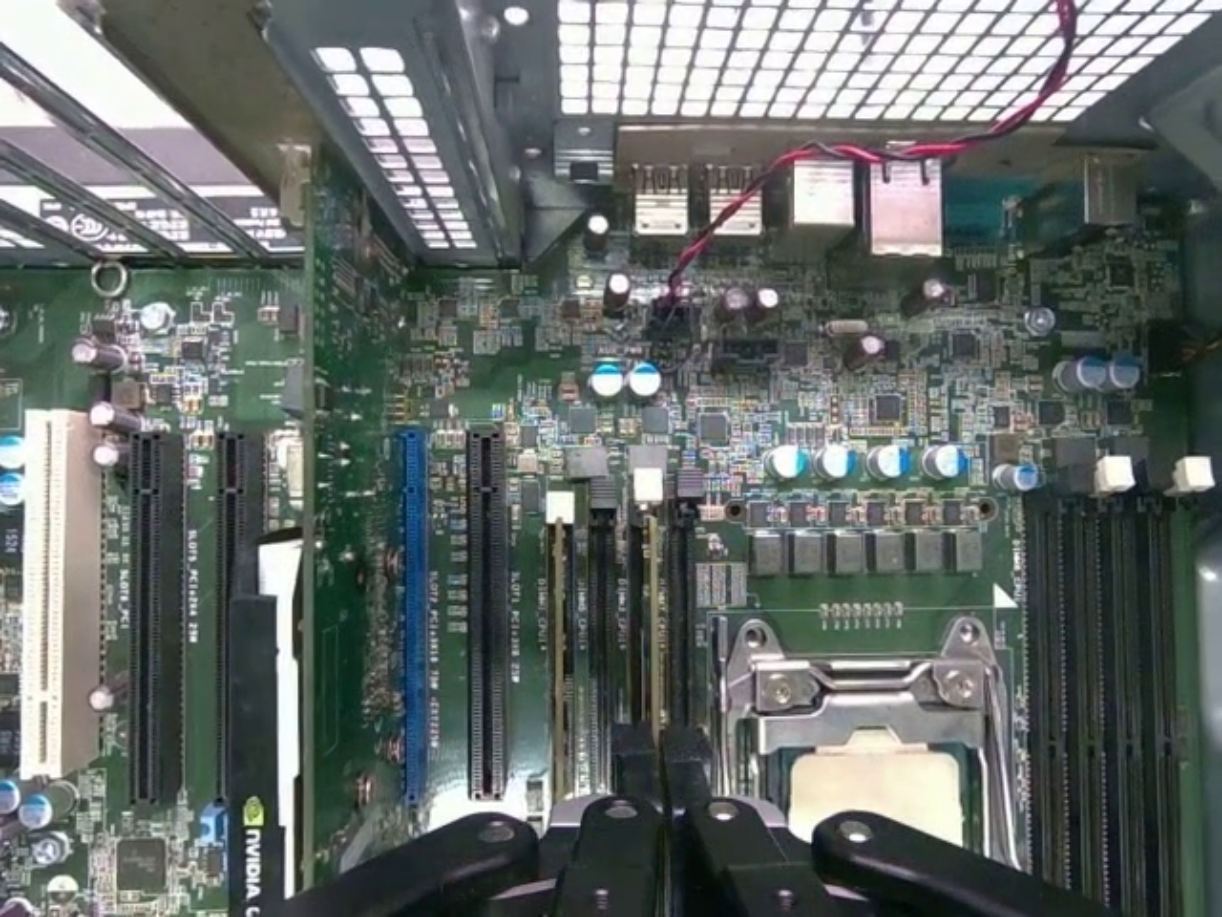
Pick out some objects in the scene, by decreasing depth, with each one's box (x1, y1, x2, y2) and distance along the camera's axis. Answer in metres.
cylindrical capacitor: [1054, 355, 1107, 394], 0.191 m
cylindrical capacitor: [991, 464, 1043, 493], 0.191 m
cylindrical capacitor: [920, 443, 968, 480], 0.190 m
black memory slot: [466, 428, 510, 800], 0.189 m
cylindrical capacitor: [865, 445, 909, 480], 0.189 m
cylindrical capacitor: [813, 443, 855, 480], 0.189 m
cylindrical capacitor: [764, 445, 808, 481], 0.189 m
cylindrical capacitor: [628, 363, 663, 399], 0.187 m
cylindrical capacitor: [842, 334, 886, 371], 0.187 m
cylindrical capacitor: [588, 363, 624, 399], 0.186 m
cylindrical capacitor: [31, 831, 73, 867], 0.185 m
blue expansion slot: [397, 426, 430, 806], 0.184 m
cylindrical capacitor: [582, 214, 611, 254], 0.184 m
cylindrical capacitor: [603, 271, 632, 317], 0.183 m
black expansion slot: [214, 432, 267, 799], 0.183 m
black expansion slot: [128, 432, 185, 802], 0.183 m
cylindrical capacitor: [17, 781, 78, 831], 0.178 m
cylindrical capacitor: [71, 338, 128, 373], 0.178 m
cylindrical capacitor: [90, 401, 143, 434], 0.178 m
white expansion slot: [19, 409, 101, 779], 0.174 m

